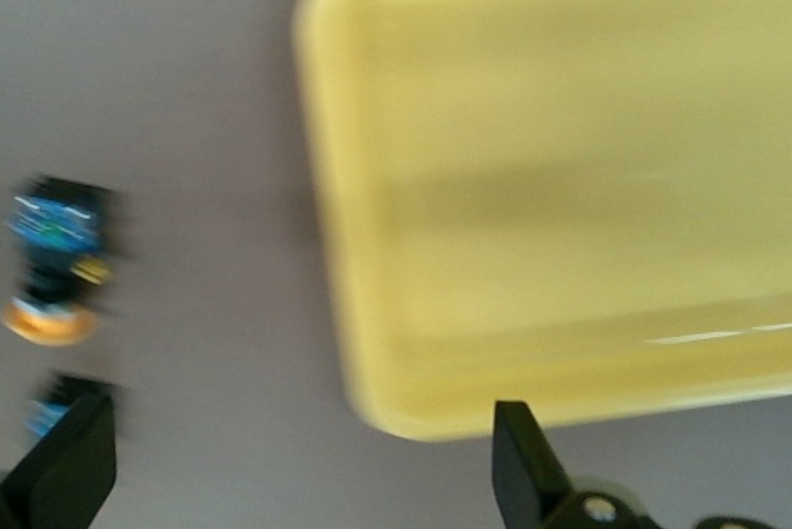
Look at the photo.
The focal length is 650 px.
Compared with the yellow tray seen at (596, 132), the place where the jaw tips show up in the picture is lower.
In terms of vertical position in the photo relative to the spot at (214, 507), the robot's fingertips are further up.
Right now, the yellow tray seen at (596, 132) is 225 mm from the gripper tips.
